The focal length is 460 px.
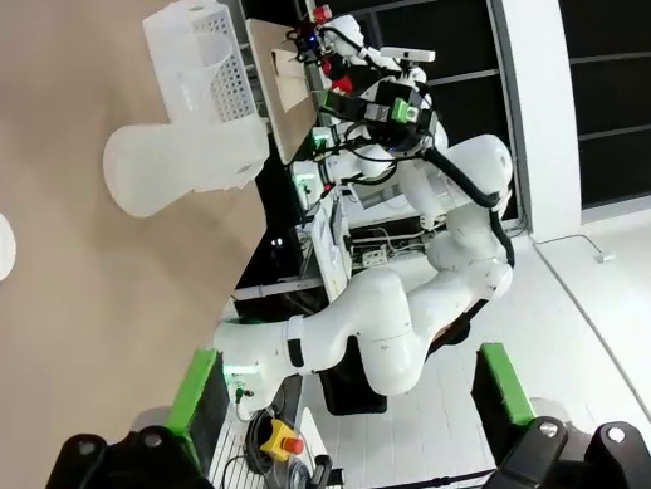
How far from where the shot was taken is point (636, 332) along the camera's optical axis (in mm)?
3036

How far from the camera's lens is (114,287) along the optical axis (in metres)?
0.422

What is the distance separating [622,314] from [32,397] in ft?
13.297

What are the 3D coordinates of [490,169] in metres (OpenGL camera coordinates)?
(0.262, 0.120, -0.685)

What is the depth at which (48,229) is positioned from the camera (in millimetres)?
339

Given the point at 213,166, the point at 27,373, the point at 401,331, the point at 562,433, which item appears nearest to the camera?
the point at 562,433

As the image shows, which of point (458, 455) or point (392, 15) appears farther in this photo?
point (392, 15)

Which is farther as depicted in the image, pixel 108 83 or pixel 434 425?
pixel 434 425

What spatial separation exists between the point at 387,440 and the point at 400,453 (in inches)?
5.87

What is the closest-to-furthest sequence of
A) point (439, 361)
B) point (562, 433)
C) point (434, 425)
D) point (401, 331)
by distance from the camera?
1. point (562, 433)
2. point (401, 331)
3. point (434, 425)
4. point (439, 361)

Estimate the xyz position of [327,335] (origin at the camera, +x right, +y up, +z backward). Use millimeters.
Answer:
(3, -169, -841)

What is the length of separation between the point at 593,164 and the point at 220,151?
5019 millimetres

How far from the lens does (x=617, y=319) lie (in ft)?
10.597

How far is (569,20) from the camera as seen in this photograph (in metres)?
3.711

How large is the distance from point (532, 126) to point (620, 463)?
15.345 ft

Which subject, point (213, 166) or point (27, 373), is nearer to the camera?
point (27, 373)

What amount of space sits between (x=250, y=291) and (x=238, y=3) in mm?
3429

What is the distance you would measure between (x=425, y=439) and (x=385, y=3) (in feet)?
12.586

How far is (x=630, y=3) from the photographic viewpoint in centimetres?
357.1

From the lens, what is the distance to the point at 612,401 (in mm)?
2578

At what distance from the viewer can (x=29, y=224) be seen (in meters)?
0.317

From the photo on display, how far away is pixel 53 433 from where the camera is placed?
291mm

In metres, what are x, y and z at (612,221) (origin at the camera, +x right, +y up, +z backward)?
(3.287, 0.241, -4.497)
